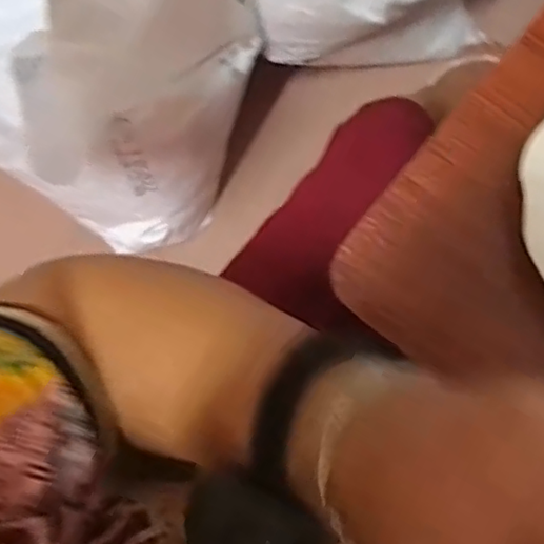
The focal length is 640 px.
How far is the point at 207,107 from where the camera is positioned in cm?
78.7

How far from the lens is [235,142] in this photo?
3.204 feet

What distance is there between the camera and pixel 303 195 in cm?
52.5

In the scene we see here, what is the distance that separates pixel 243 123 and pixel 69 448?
2.507 feet

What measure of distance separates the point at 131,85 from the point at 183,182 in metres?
0.145

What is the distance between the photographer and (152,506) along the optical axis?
0.279m

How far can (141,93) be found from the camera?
0.742m

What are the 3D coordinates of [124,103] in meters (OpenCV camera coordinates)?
(-0.158, -0.187, 0.737)

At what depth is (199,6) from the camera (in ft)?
2.292

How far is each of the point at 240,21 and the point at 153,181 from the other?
0.222m

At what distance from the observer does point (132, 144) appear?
776 millimetres

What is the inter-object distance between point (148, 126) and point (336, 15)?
0.830 feet

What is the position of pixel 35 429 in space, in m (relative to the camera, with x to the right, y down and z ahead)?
(-0.083, 0.056, 0.250)

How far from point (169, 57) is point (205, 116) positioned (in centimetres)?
8.6

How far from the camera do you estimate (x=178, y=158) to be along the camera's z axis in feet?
2.650

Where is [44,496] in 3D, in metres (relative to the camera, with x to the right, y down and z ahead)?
(-0.076, 0.077, 0.241)

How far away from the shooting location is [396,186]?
373 mm
